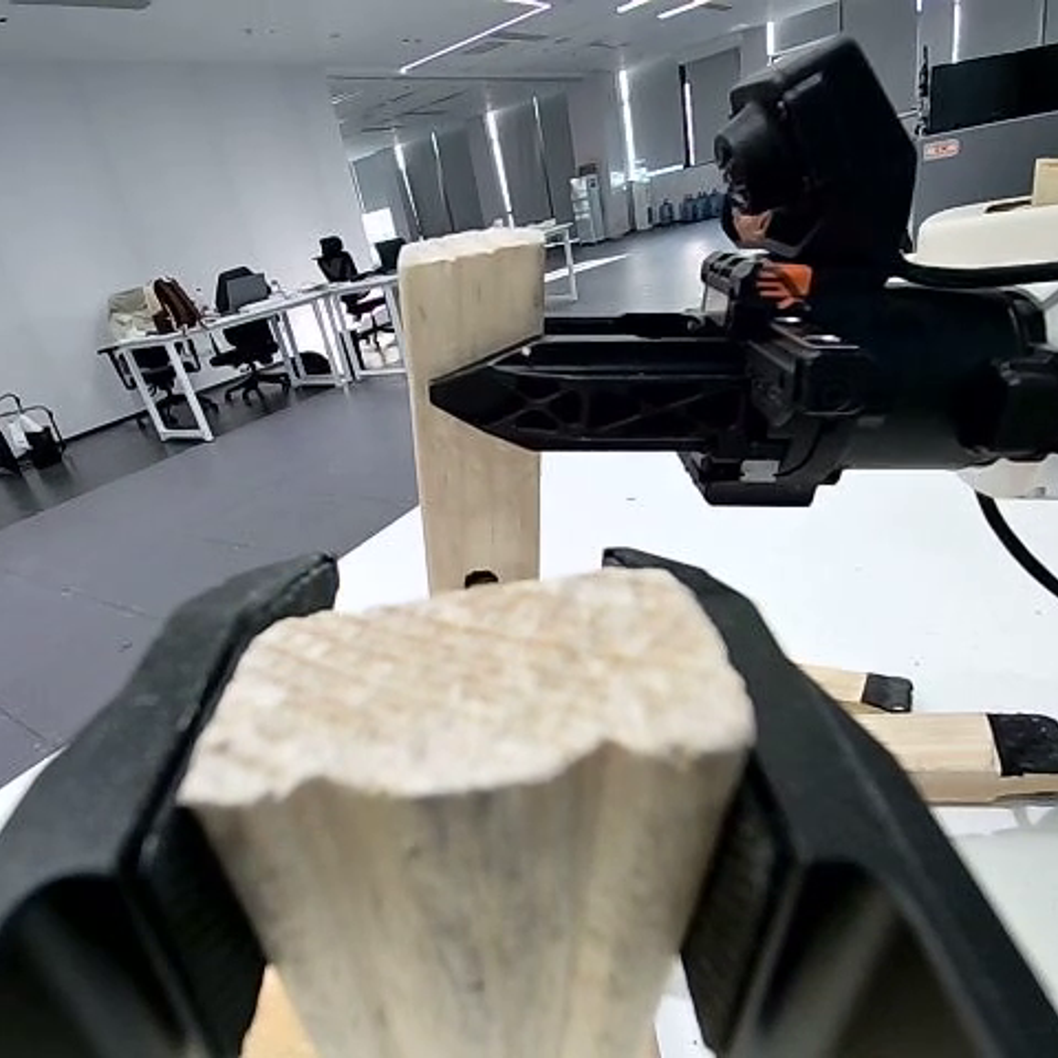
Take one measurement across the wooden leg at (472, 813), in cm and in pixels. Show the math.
True span ≈ 4.5 cm
Edge pixels: (197, 813), (724, 813)
Span in pixels = 724 - 197 = 527 px
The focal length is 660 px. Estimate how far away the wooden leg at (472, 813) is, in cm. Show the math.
Depth = focal length * true span / span in pixels = 660 * 4.5 / 527 = 5.6 cm
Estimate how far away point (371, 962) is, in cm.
6.4
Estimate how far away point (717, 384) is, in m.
0.185
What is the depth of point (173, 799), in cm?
5.6
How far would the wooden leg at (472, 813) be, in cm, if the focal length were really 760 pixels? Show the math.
Depth = focal length * true span / span in pixels = 760 * 4.5 / 527 = 6.5 cm
